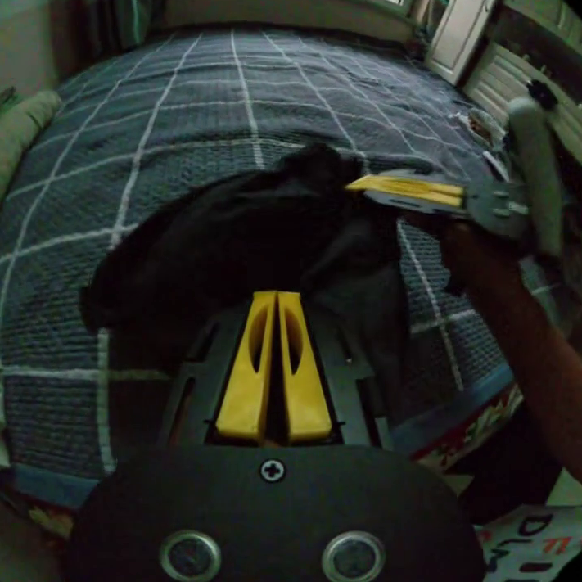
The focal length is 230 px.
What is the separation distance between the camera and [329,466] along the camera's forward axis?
1.84 inches

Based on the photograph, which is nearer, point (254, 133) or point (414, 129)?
point (254, 133)

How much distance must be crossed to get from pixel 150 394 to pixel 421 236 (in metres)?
0.39

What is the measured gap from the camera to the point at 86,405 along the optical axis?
5.49 inches

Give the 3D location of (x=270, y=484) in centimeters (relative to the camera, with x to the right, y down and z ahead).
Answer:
(-0.4, 4.5, 4.3)

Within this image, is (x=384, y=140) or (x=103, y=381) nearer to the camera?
(x=103, y=381)

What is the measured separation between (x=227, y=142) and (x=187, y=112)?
14.5 centimetres

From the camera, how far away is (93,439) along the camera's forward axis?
129mm

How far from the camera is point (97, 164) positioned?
256mm

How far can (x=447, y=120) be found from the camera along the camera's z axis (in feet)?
2.08

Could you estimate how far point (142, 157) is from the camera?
271 mm

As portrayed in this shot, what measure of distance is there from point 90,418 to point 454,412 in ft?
1.24

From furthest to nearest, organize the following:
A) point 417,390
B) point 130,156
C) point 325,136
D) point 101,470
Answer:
point 325,136
point 130,156
point 417,390
point 101,470

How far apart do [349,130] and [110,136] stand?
465 mm

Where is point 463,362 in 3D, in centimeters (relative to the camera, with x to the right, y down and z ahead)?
(22.3, 8.9, 24.2)

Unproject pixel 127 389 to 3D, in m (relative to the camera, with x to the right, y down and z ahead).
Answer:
(-0.140, 0.084, 0.157)

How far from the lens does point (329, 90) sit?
0.49m

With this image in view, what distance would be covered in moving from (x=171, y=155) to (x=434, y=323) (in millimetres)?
425

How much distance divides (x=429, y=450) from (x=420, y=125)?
785mm

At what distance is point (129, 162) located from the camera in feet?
0.87

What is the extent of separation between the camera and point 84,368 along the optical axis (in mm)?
152

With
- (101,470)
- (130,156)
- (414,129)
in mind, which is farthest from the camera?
(414,129)

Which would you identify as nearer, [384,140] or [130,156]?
[130,156]
